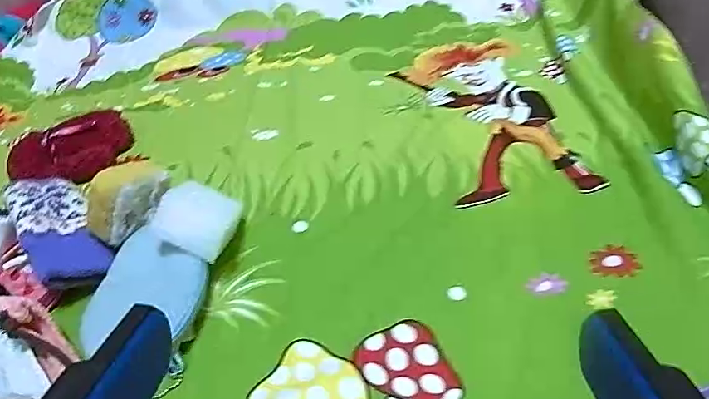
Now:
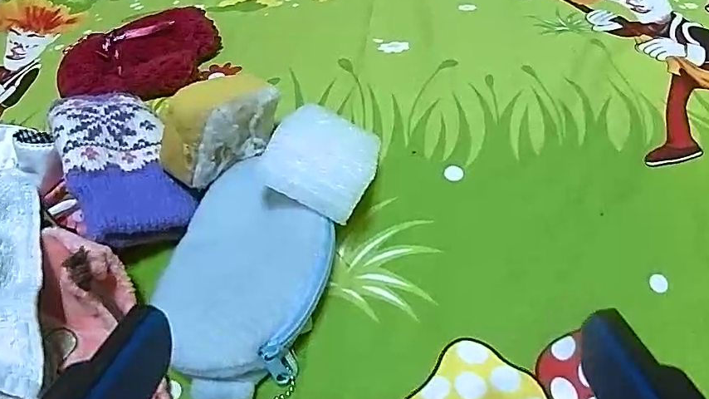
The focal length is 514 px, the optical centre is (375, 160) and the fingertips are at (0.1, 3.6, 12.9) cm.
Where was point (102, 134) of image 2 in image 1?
[45, 207]
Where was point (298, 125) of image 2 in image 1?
[178, 195]
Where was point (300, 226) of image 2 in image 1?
[183, 266]
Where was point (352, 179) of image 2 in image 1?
[219, 231]
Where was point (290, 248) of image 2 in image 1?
[176, 281]
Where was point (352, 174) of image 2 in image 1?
[219, 227]
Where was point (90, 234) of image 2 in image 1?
[37, 280]
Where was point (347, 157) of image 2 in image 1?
[216, 216]
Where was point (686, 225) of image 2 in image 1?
[488, 249]
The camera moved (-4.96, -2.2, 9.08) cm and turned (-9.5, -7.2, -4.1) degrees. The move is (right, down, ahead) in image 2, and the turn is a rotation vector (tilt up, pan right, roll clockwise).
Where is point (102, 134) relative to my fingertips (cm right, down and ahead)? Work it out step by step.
In image 1: (45, 207)
Lens distortion: too large to triangulate
Depth by eye ~ 25.2 cm
Right of the camera ~ -14.9 cm
Down from the camera ~ -1.4 cm
From the fingertips = (right, down, depth) - fingertips = (-14.9, -1.4, 25.2) - (0.1, 3.6, 12.9) = (-15.0, -5.0, 12.3) cm
Between the fingers? no
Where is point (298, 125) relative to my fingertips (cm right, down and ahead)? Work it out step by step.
In image 1: (178, 195)
Lens distortion: too large to triangulate
Depth by eye ~ 23.3 cm
Right of the camera = (x - centre x) * depth / focal length = (298 - 375) * 23.3 / 514 = -3.5 cm
Down from the camera = (y - centre y) * depth / focal length = (125 - 160) * 23.3 / 514 = -1.6 cm
From the fingertips = (right, down, depth) - fingertips = (-3.5, -1.6, 23.3) - (0.1, 3.6, 12.9) = (-3.6, -5.2, 10.4) cm
Between the fingers? no
